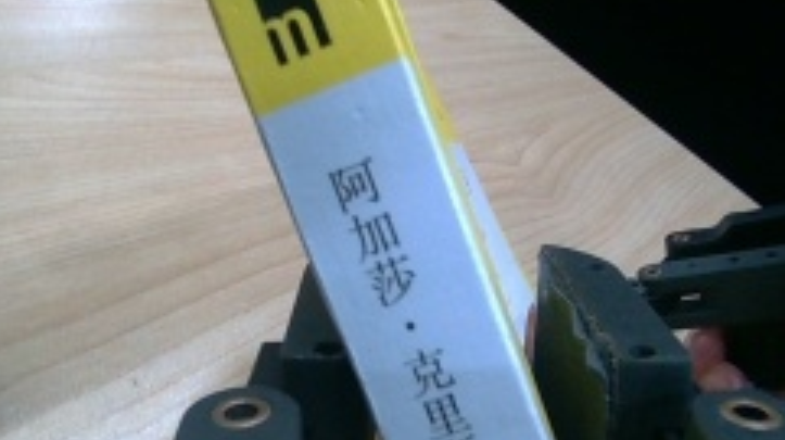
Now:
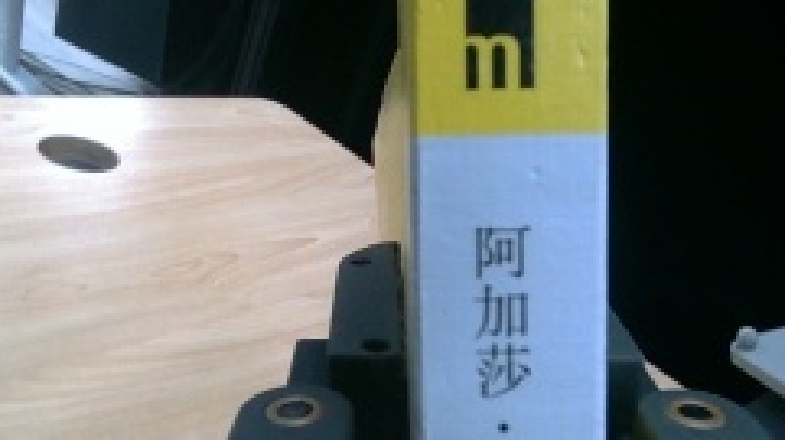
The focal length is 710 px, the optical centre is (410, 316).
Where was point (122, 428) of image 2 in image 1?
[146, 141]
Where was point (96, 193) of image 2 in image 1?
out of view
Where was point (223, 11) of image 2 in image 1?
out of view
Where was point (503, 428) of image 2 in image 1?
moved
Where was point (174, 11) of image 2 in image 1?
out of view
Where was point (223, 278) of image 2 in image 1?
hidden
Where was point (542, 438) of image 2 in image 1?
moved
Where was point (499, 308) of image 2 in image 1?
moved
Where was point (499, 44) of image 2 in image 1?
moved
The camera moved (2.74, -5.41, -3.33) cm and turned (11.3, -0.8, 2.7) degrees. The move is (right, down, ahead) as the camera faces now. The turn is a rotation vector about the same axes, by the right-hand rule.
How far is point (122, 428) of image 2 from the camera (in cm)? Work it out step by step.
In image 1: (146, 141)
Lens distortion: small
Corrected for the turn = (146, 141) rotated by (-11.3, 0.8, -2.7) degrees = (160, 297)
Shift in y = 297 - 428 = -131 px
Pixels from centre = 297 - 316 = -19 px
Depth = (focal length * move down - pixels from centre * move ahead) / shift = (710 * (-5.41) - (-19) * (-3.33)) / (-131) = (-3841.1 - 63.27) / (-131) = -3904.37 / (-131) = 29.8 cm
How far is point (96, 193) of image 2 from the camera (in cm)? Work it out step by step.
In image 1: out of view, so can't triangulate
Estimated depth ~ 43.0 cm
